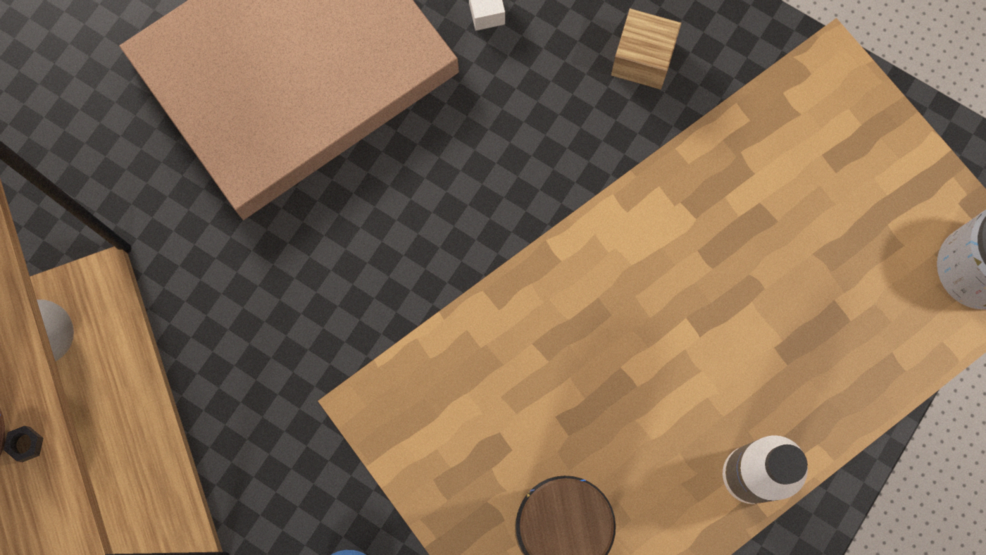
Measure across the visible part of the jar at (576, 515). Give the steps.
Real size ≈ 7.3 cm
Endpoints: (517, 515), (613, 515)
Size in pixels = 613 - 517 = 96 px
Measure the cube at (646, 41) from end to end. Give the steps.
Real size ≈ 6.3 cm
Endpoints: (635, 81), (655, 15)
Size in pixels = √((655 - 635)² + (81 - 15)²) = 69 px
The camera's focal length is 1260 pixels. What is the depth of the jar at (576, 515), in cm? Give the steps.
Distance = focal length × real size / size in pixels = 1260 × 7.3 / 96 = 95.8 cm
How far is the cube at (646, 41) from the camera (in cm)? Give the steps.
Distance = focal length × real size / size in pixels = 1260 × 6.3 / 69 = 115.0 cm
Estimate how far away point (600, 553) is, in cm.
95.1
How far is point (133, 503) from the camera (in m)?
1.090
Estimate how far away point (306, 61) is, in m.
1.152
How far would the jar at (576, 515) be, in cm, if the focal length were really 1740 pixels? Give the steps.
Distance = focal length × real size / size in pixels = 1740 × 7.3 / 96 = 132.3 cm
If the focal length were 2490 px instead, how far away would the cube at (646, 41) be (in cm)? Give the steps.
Distance = focal length × real size / size in pixels = 2490 × 6.3 / 69 = 227.3 cm
